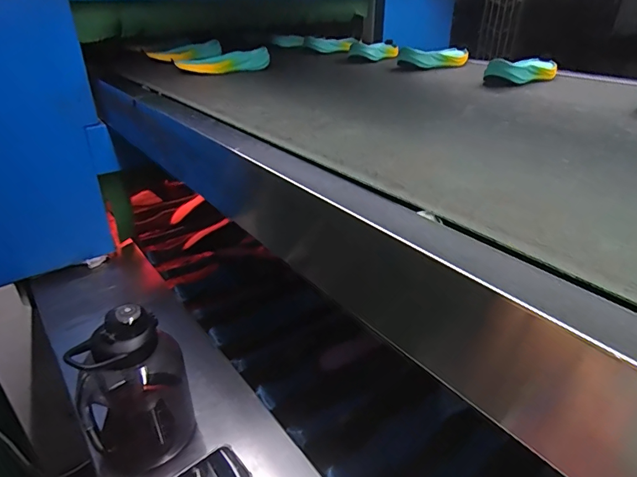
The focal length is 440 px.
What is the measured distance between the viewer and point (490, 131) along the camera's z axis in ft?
1.821

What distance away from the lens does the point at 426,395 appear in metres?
0.733

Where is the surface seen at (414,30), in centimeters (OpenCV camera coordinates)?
(31.6, -68.3, 144.9)

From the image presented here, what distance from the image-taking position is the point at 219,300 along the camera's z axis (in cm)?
102.6

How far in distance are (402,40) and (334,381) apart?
1.137 meters

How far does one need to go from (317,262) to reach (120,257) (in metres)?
0.645

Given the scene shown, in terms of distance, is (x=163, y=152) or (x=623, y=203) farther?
(x=163, y=152)

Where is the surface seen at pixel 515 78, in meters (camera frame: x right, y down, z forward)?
(0.360, -0.293, 0.810)

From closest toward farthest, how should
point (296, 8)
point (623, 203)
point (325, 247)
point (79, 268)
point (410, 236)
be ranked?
point (410, 236)
point (623, 203)
point (325, 247)
point (79, 268)
point (296, 8)

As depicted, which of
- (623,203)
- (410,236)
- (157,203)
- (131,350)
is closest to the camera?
(410,236)

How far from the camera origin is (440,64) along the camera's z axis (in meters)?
0.986

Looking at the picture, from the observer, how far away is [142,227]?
1.357 m

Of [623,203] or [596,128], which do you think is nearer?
[623,203]

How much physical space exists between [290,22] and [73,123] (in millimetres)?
664

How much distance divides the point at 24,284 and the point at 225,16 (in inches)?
31.19

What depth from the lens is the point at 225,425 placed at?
67.2cm

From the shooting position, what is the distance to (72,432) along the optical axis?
1.222m

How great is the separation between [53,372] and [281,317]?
2.089ft

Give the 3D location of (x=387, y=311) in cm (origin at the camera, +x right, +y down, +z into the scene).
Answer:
(11.6, 12.1, 73.7)

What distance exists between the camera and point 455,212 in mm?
350

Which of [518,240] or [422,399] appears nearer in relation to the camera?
[518,240]

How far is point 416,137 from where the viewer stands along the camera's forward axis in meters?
0.544

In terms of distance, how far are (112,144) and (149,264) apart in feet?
1.151
